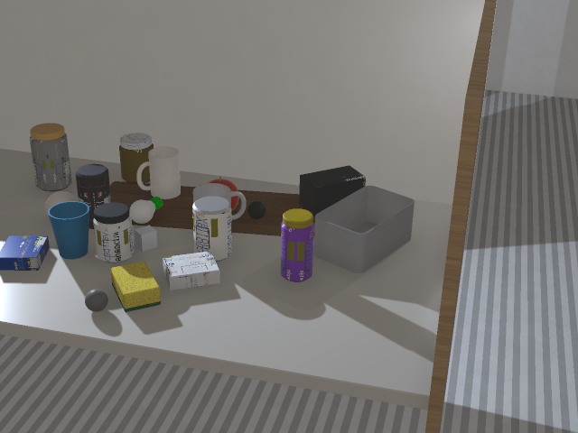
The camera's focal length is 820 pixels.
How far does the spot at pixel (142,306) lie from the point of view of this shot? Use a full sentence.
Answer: The camera sees the spot at pixel (142,306) at a depth of 4.8 feet.
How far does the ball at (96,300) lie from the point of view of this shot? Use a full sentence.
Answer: The camera sees the ball at (96,300) at a depth of 4.6 feet.
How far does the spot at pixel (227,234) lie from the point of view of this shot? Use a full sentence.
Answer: The camera sees the spot at pixel (227,234) at a depth of 5.2 feet.
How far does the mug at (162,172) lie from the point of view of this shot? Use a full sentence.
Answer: The camera sees the mug at (162,172) at a depth of 5.9 feet.
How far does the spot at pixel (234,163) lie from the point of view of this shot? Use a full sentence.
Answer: The camera sees the spot at pixel (234,163) at a depth of 7.4 feet.
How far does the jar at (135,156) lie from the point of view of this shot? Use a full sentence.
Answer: The camera sees the jar at (135,156) at a depth of 6.1 feet.
